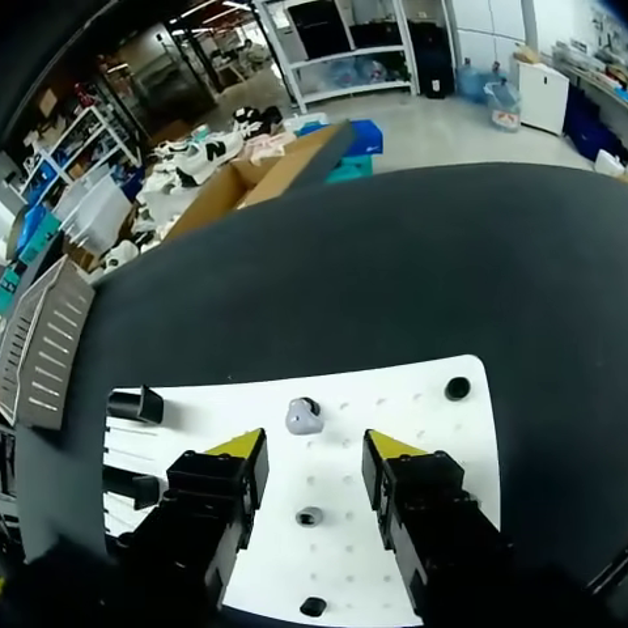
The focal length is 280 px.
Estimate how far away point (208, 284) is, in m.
0.231
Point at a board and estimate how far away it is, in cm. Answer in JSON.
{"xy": [415, 419], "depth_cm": 13.1}
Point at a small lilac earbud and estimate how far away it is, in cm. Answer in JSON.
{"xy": [306, 416], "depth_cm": 11.7}
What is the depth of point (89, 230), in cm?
106.5
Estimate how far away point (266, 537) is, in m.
0.123
